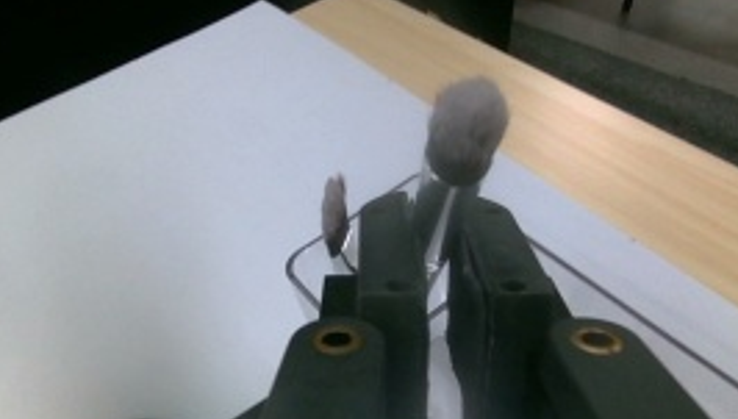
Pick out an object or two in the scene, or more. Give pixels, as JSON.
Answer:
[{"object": "makeup brush", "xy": [464, 131]}]

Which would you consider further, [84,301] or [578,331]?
[84,301]

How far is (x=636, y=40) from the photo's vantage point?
1.56 meters

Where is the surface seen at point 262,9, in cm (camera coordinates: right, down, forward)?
(-9.4, -17.6, 52.9)

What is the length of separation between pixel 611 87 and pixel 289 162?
1278 millimetres

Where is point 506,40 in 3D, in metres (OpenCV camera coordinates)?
(0.324, -0.399, 1.413)

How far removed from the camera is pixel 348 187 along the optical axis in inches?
13.87

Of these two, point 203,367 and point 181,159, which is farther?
point 181,159

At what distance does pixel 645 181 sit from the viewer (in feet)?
1.14

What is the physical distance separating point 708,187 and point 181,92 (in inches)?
14.14

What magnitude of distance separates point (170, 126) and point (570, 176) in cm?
27.0

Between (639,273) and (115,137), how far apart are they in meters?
0.35

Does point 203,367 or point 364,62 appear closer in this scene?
point 203,367

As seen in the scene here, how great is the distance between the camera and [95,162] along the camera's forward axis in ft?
1.33

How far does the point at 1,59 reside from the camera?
2.390ft

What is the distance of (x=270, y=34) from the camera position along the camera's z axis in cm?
49.4

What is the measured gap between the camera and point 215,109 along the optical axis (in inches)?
16.88

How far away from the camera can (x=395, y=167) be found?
35.7 centimetres
